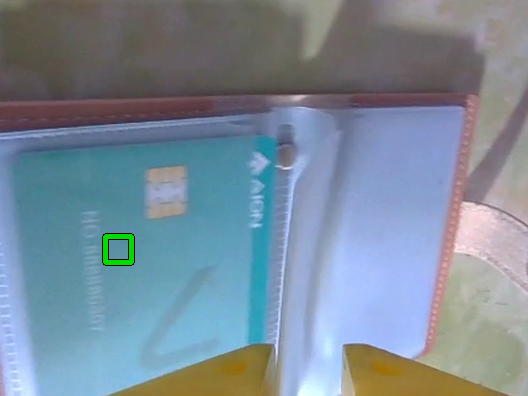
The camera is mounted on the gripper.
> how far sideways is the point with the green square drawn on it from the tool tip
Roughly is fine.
Left 4 centimetres
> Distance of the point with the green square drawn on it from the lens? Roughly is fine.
10 centimetres
